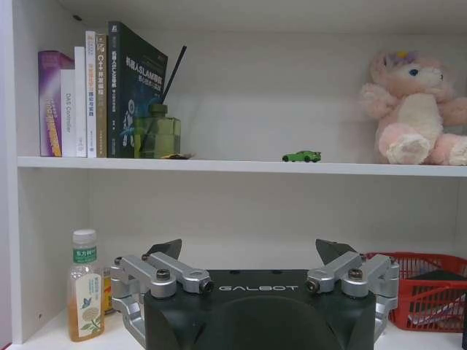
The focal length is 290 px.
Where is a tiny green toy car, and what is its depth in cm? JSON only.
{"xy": [303, 156], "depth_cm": 59.1}
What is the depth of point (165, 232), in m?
0.756
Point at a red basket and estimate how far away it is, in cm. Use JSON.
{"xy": [432, 305], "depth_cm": 58.3}
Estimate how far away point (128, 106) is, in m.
0.583
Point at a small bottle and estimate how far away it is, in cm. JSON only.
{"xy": [85, 276], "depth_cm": 53.4}
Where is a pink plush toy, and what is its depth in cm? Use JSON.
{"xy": [411, 98], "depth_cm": 62.2}
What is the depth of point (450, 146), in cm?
54.6
